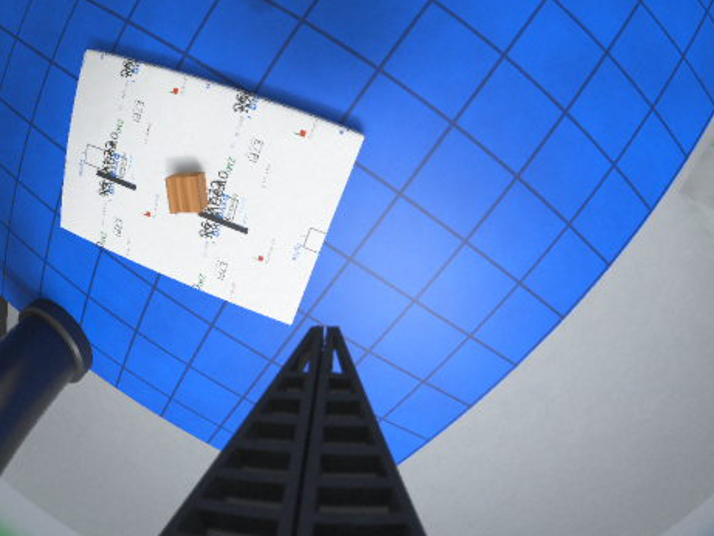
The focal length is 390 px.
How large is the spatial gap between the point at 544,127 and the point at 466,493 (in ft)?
6.49

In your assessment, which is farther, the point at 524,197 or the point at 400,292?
the point at 400,292

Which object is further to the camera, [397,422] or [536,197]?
[397,422]

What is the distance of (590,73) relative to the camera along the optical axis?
0.19m

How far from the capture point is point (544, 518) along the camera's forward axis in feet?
6.14

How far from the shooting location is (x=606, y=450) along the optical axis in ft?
5.19

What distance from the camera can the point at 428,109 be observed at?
8.29 inches

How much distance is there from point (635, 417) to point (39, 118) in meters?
2.24

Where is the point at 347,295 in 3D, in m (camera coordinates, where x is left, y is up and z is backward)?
(0.006, -0.019, -0.265)

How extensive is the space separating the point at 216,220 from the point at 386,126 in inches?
4.69

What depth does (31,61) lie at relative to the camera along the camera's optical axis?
19.0 cm

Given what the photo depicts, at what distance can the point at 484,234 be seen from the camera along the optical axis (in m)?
0.24

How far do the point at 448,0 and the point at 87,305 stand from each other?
35.9cm

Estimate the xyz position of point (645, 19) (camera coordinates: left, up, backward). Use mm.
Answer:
(-198, 164, -172)

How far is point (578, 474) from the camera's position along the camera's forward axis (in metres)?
1.67

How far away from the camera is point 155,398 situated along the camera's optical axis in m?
0.32
